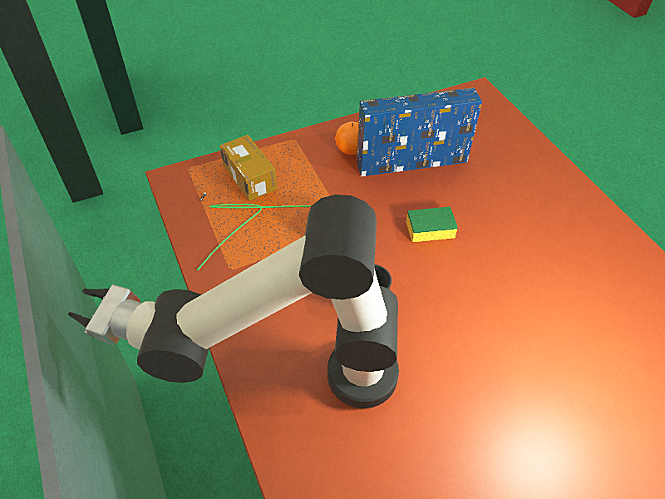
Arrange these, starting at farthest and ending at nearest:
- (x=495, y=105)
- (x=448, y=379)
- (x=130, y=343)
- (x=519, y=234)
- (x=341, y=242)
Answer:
(x=495, y=105), (x=519, y=234), (x=448, y=379), (x=130, y=343), (x=341, y=242)

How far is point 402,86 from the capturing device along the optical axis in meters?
3.221

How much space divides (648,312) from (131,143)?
7.952 ft

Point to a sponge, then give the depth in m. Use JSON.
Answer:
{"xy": [431, 224], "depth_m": 1.311}

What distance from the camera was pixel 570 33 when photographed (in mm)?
3570

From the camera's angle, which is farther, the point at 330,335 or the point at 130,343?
the point at 330,335

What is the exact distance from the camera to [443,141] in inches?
55.97

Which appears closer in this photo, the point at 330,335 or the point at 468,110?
the point at 330,335

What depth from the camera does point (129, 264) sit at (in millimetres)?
2433

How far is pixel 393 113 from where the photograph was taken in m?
1.326

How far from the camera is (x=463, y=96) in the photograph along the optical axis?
1360 millimetres

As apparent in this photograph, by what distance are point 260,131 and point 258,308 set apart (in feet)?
7.340

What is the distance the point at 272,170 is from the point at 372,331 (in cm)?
57.7

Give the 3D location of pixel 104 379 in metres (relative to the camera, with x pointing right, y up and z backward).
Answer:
(-0.547, -0.312, -1.433)

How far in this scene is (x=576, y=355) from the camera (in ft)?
3.771

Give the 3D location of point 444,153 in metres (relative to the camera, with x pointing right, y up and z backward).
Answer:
(0.271, 0.233, -1.452)

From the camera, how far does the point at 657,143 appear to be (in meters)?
2.943

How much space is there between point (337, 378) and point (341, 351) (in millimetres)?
148
